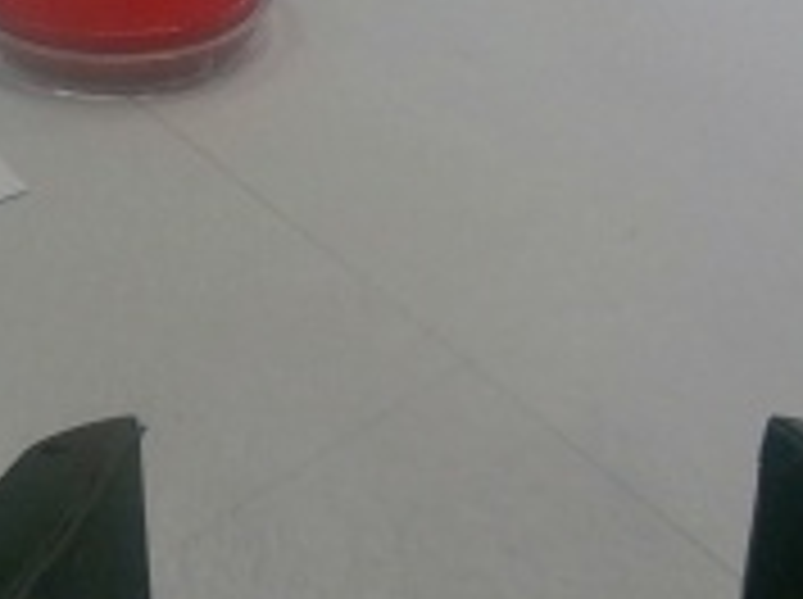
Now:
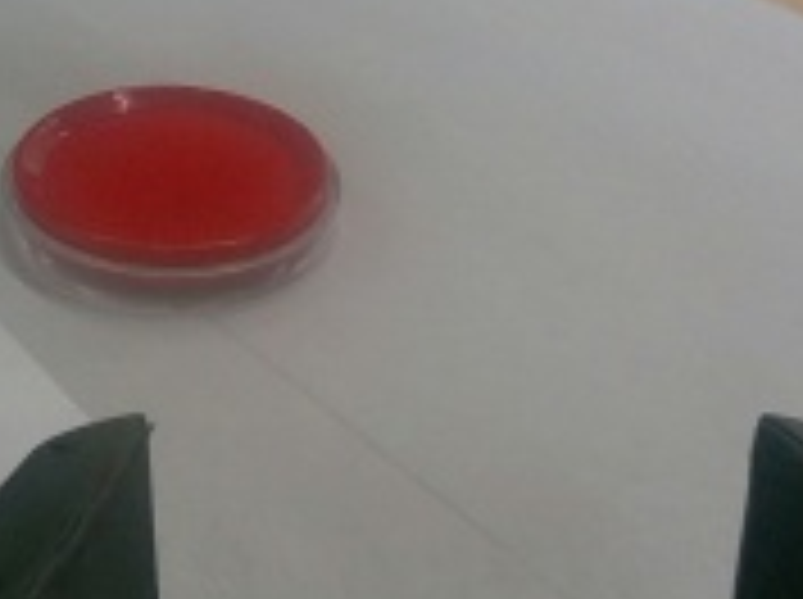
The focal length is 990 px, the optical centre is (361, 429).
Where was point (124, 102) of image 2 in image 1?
out of view
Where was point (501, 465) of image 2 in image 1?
[392, 227]
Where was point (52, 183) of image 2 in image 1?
out of view
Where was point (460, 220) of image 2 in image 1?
[393, 33]
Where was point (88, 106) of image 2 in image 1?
out of view
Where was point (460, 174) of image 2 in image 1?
out of view
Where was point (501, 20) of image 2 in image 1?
out of view
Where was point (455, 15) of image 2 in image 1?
out of view
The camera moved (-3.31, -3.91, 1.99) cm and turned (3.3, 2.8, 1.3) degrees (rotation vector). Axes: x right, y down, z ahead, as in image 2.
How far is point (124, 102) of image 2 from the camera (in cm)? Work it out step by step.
Match in image 1: out of view, so can't triangulate
Estimated depth ≈ 25.5 cm
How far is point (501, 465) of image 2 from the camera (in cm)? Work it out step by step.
Match in image 1: (392, 227)
Lens distortion: small
With the camera's turn undone = (392, 227) rotated by (-3.3, -2.8, -1.3) degrees = (340, 286)
Shift in y = 286 - 465 = -179 px
Pixels from centre = 286 - 429 = -143 px
Depth = (focal length × move down - pixels from centre × move ahead) / shift = (990 × (-3.91) - (-143) × 1.99) / (-179) = (-3870.9 - (-284.57)) / (-179) = -3586.33 / (-179) = 20.0 cm
